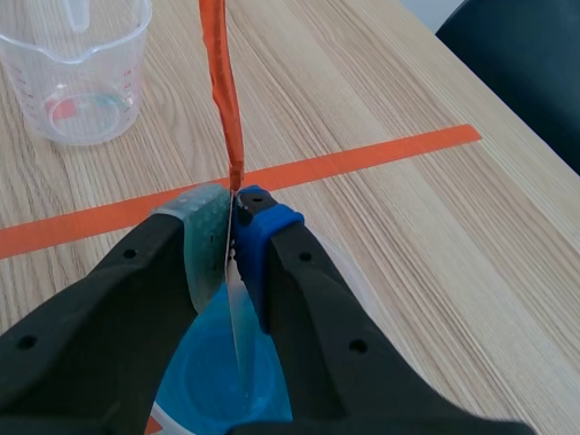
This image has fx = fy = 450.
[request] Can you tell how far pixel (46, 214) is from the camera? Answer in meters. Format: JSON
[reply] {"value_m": 0.260}
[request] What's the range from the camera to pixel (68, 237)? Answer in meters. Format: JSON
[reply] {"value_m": 0.256}
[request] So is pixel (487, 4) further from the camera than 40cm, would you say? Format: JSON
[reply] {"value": true}
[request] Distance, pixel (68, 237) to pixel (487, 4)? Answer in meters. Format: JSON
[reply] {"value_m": 0.504}
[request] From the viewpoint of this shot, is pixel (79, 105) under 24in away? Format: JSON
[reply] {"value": true}
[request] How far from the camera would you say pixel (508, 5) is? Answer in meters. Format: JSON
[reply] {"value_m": 0.492}
